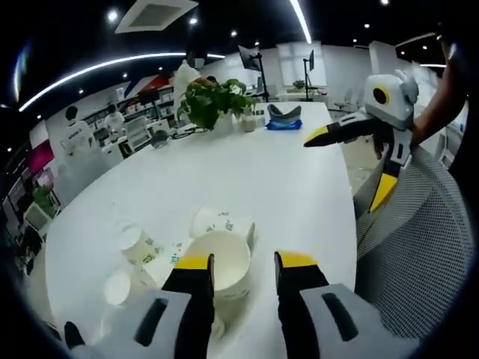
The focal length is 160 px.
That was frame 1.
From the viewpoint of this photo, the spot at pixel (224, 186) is 0.396 metres away.
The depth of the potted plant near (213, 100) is 0.649 metres.
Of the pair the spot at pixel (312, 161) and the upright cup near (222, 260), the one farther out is the spot at pixel (312, 161).
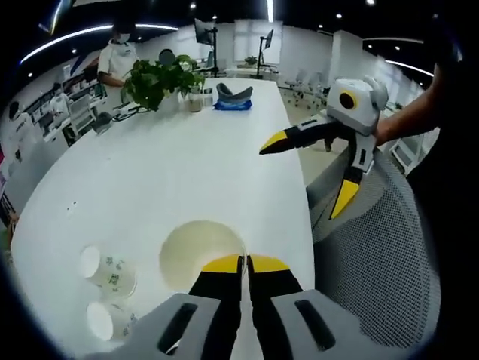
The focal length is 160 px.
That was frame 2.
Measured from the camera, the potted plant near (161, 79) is 0.495 metres away.
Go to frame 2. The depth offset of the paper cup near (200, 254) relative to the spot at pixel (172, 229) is -0.129 metres.
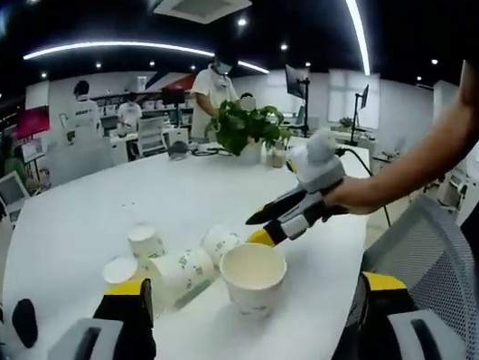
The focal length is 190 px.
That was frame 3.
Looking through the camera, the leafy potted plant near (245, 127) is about 0.797 metres away.
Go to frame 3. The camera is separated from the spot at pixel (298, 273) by 0.288 metres.
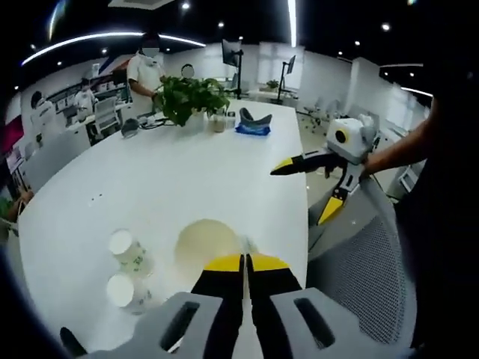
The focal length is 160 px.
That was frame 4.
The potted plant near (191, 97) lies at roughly 0.630 metres from the camera.
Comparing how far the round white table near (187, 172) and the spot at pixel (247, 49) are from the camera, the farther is the spot at pixel (247, 49).
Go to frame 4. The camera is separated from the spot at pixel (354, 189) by 0.203 metres.
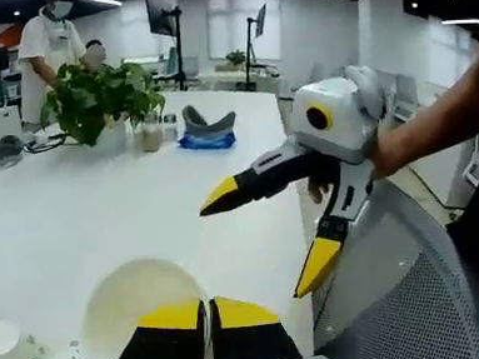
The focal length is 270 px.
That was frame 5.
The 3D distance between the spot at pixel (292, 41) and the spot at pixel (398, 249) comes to 5.565 metres.
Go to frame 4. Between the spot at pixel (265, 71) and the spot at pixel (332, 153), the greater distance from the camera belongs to the spot at pixel (265, 71).
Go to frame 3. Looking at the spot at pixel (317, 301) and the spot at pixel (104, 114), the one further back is the spot at pixel (104, 114).
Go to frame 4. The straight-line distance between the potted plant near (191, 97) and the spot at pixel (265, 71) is 5.160 metres.
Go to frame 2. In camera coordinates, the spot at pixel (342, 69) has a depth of 2.872 metres.
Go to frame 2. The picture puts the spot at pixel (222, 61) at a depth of 3.465 metres.
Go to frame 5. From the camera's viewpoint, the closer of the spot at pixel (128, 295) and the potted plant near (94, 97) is the spot at pixel (128, 295).
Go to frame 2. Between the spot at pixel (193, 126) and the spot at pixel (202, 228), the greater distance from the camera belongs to the spot at pixel (193, 126).
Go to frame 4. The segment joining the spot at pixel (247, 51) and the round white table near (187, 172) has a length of 5.774 metres.
